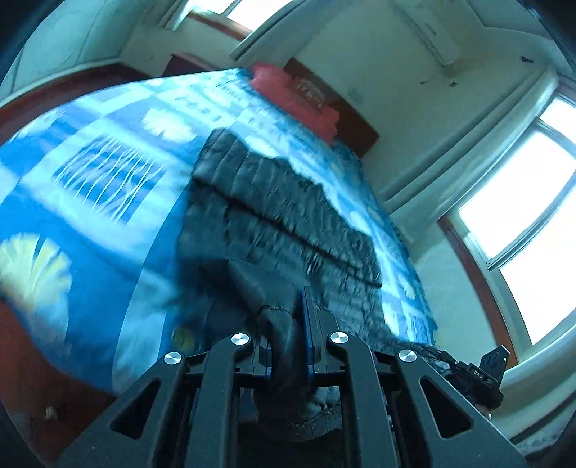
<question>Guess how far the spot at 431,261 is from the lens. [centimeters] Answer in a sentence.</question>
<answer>The spot at 431,261 lies at roughly 101.0 cm from the camera.</answer>
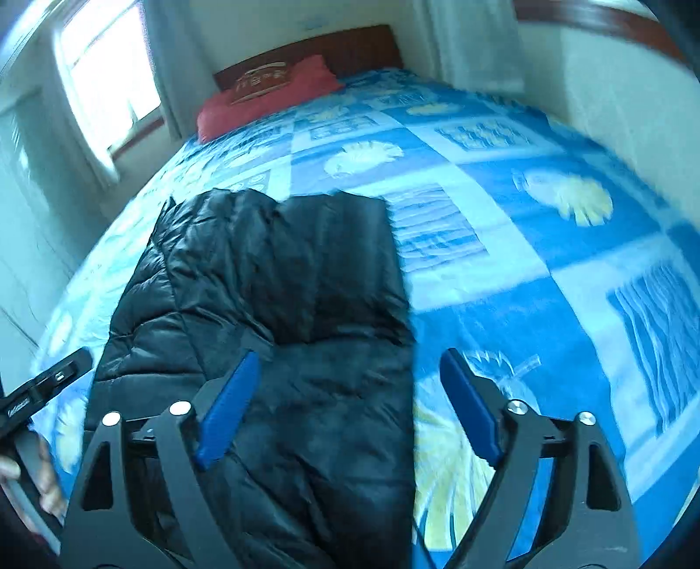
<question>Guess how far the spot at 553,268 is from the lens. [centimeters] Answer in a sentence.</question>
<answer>The spot at 553,268 lies at roughly 19.3 cm from the camera.</answer>
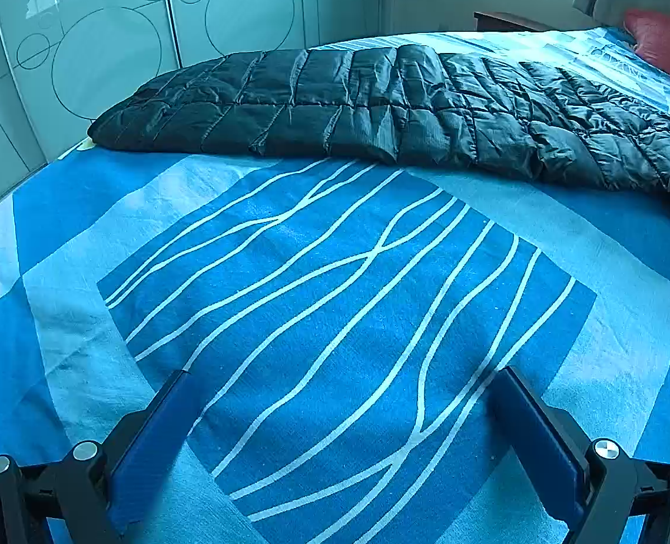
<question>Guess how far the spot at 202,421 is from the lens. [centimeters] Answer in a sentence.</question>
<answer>The spot at 202,421 lies at roughly 9.6 cm from the camera.</answer>
